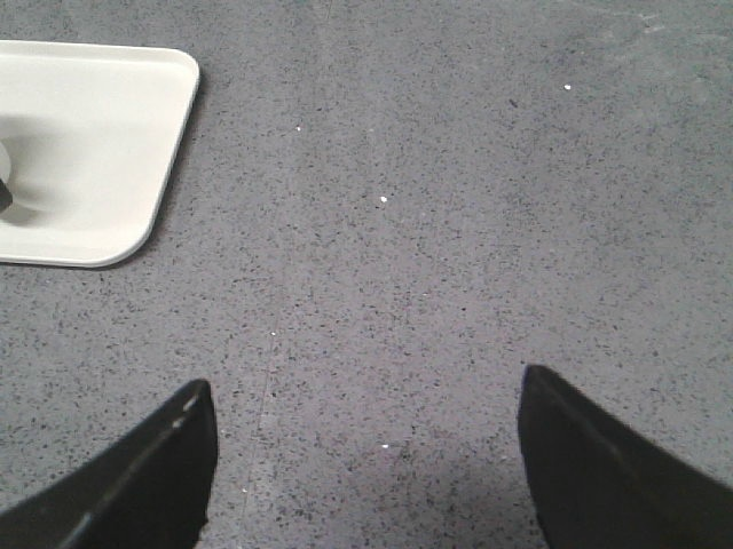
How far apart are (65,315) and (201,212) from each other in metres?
0.110

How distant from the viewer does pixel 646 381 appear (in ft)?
1.117

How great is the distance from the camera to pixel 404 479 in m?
0.308

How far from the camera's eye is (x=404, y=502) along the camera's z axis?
30.1 centimetres

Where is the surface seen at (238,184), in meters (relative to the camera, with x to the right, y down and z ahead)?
(-0.093, -0.057, 0.420)

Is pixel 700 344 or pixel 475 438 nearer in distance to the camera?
pixel 475 438

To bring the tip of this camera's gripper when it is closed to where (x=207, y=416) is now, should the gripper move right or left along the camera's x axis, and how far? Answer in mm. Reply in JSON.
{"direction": "left", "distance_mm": 32}

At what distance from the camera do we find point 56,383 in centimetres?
33.4

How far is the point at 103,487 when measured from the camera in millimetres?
75

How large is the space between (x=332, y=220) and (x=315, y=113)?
0.111m

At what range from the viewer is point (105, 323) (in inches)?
14.00

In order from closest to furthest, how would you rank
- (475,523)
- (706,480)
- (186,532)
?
(706,480)
(186,532)
(475,523)

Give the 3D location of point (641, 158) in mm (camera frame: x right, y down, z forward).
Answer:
(217, -80, 442)

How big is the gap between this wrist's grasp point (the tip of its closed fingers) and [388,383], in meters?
0.225

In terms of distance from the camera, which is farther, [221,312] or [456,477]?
[221,312]

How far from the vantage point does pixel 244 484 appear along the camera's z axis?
305 mm

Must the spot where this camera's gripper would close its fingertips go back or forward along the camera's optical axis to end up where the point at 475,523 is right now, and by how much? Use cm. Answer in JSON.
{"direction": "forward", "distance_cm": 18.0}

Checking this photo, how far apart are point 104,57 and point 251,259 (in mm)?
252

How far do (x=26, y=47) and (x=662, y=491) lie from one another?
1.882 ft

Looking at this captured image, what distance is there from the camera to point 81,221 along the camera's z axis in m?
0.397

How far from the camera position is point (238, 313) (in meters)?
0.361

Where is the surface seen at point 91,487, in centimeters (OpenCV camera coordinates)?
(-3.6, 3.0, 7.6)

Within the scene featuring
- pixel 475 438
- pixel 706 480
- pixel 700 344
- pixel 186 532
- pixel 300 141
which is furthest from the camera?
pixel 300 141

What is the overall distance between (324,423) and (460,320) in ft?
0.353

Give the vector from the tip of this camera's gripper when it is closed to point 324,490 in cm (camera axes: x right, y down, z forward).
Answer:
(-2.4, 9.1, 18.8)

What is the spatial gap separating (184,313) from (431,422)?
0.167 meters

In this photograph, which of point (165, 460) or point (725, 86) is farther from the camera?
point (725, 86)
